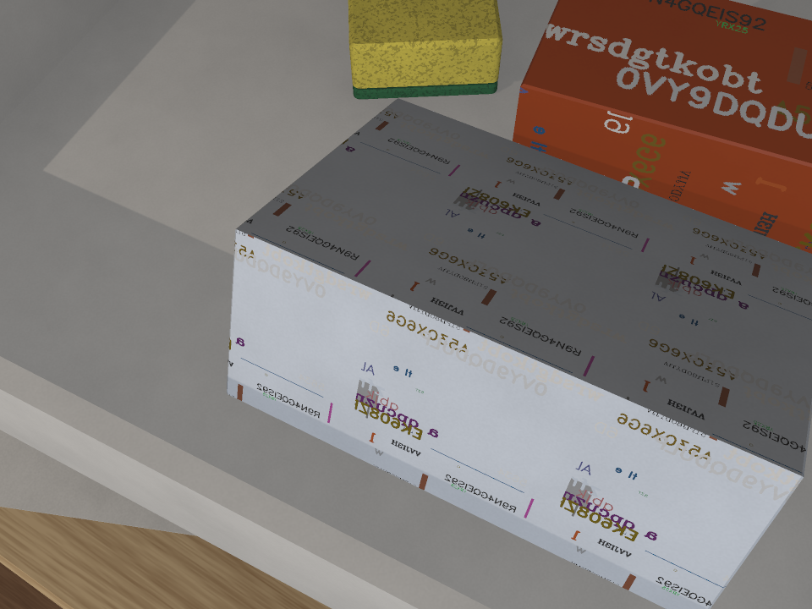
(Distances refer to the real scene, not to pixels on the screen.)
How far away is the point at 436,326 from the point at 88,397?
0.530 ft

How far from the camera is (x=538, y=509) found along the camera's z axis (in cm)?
24.9

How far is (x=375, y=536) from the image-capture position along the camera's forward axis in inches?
11.78

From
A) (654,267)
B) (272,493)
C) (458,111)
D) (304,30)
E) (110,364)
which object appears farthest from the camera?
(304,30)

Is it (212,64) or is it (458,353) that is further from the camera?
(212,64)

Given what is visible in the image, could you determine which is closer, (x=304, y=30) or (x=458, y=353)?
(x=458, y=353)

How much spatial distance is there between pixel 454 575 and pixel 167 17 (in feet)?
0.97

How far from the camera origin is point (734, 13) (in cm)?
31.0

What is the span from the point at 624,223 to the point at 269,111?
18.6 cm

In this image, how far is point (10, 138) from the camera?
389 mm

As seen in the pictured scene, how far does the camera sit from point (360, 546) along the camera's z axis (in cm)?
22.6

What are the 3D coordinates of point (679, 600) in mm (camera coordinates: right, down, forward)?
(76, 82, 244)

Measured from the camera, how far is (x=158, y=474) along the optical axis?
23.8 centimetres

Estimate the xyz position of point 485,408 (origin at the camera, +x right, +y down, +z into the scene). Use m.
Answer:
(0.022, 0.028, 0.237)

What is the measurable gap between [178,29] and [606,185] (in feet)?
0.78

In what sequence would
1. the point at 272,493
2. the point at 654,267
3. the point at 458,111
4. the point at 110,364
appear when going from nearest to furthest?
the point at 654,267 → the point at 272,493 → the point at 110,364 → the point at 458,111

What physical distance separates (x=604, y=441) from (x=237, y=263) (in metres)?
0.11

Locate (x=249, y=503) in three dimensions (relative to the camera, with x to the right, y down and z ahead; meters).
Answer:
(-0.041, 0.053, 0.232)

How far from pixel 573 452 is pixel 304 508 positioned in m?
0.11

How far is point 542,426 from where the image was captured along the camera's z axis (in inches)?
9.11

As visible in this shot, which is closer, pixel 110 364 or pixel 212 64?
pixel 110 364

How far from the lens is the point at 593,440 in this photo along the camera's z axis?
226 millimetres

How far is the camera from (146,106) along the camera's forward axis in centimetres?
39.7
